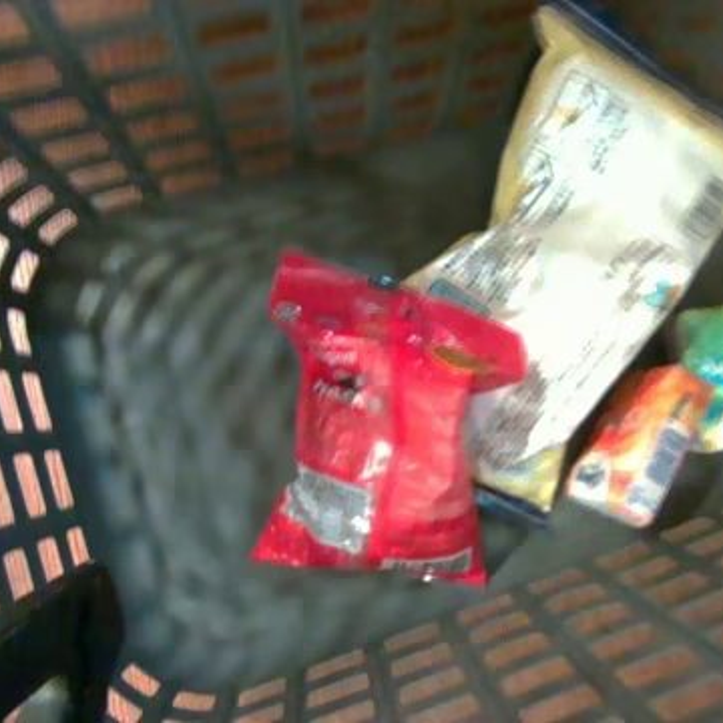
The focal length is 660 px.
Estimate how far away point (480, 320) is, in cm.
28.8
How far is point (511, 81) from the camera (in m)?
0.311
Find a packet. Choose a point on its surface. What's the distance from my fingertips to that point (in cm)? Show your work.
Where the fingertips would meet: at (427, 593), depth ≈ 9.5 cm
Packet: at (643, 434), depth ≈ 30.0 cm
Ahead = object depth - fingertip depth = 30.0 - 9.5 = 20.5 cm
Right of the fingertips ≈ 9.7 cm
Down from the fingertips ≈ -0.1 cm
Distance = sqrt(ahead^2 + right^2 + down^2) = sqrt(20.5^2 + 9.7^2 + (-0.1)^2) = 22.7 cm
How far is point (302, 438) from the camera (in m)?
0.291
